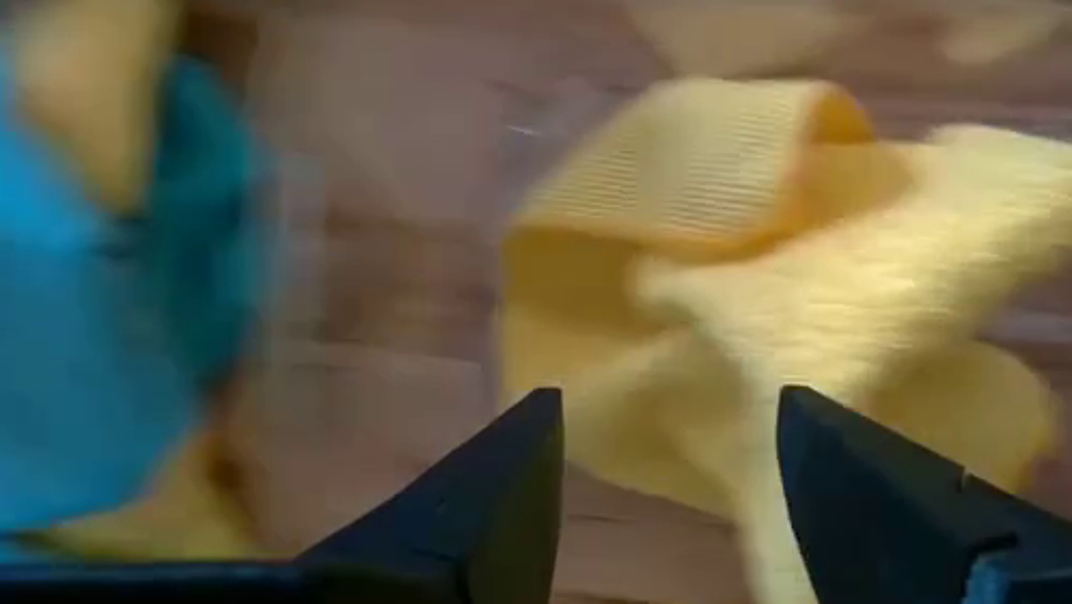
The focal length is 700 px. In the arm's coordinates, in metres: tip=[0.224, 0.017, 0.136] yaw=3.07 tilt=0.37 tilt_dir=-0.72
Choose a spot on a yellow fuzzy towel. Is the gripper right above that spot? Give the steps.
Yellow fuzzy towel: pixel (753, 251)
Where the gripper would land: (743, 328)
Error right in the picture ≈ 0.001 m
Error up in the picture ≈ 0.019 m
Picture right, in the arm's axes = (cos(yaw), sin(yaw)) = (cos(3.07), sin(3.07)) = (-0.997, 0.072)
Picture up, in the arm's axes = (-sin(yaw), cos(yaw)) = (-0.072, -0.997)
Move = error right * picture right + error up * picture up = 0.001 * (-0.997, 0.072) + 0.019 * (-0.072, -0.997) = (-0.002, -0.019) m
New position = tip + move = (0.224, 0.017) + (-0.002, -0.019) = (0.222, -0.002) m
Distance to move = sqrt((-0.002)^2 + (-0.019)^2) = 0.019 m
Lined up (within 0.02 m)? 0.019 < 0.02, so yes
